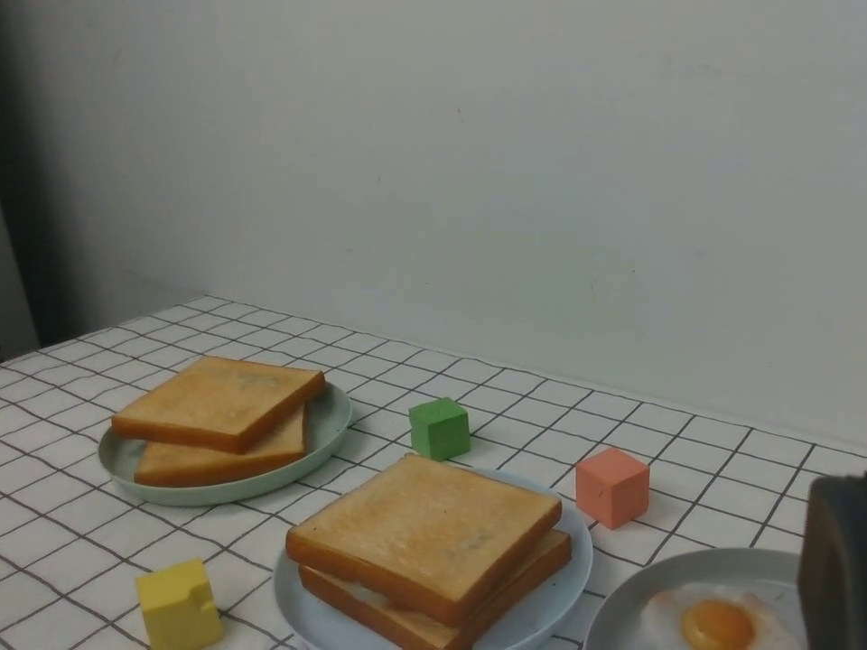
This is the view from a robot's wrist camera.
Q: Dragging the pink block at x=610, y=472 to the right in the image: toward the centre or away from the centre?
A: away from the centre
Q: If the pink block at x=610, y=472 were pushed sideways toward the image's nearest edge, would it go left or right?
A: right
